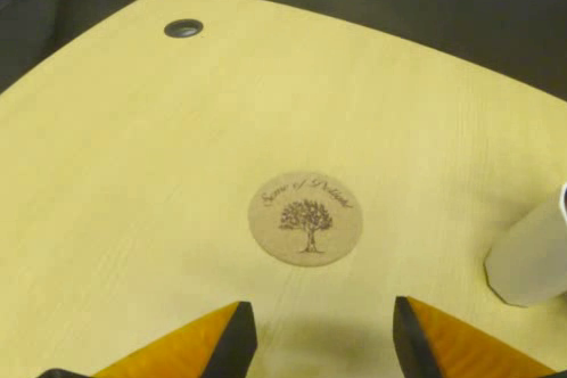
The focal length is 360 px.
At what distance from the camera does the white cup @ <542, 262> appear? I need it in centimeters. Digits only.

22.7

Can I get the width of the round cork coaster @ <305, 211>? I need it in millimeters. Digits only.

99

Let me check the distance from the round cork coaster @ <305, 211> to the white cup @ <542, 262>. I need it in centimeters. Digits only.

20.5

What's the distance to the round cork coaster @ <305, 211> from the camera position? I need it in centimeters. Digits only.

31.1

